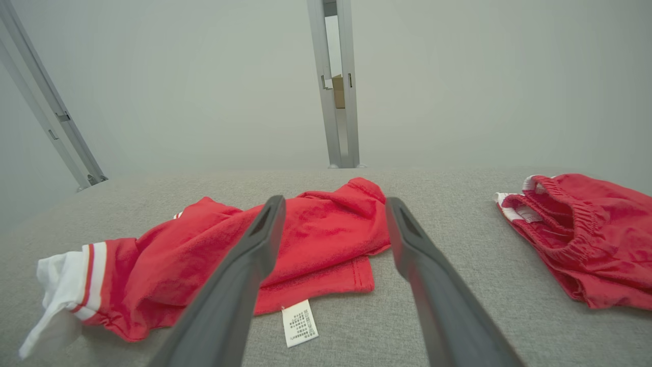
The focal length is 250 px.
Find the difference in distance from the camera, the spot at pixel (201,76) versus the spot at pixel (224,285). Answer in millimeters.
Close to 668 mm.
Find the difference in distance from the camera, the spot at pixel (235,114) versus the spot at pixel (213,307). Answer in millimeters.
Close to 714 mm.
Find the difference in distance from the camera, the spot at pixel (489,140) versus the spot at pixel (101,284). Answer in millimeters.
Close to 467 mm.
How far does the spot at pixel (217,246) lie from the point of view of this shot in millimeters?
Depth: 226 mm.
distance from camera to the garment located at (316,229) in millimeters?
It's about 267 mm away.
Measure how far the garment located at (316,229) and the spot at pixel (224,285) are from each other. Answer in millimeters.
About 202 mm, straight-line.
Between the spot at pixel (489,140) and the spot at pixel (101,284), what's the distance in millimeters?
Estimated: 799 mm.
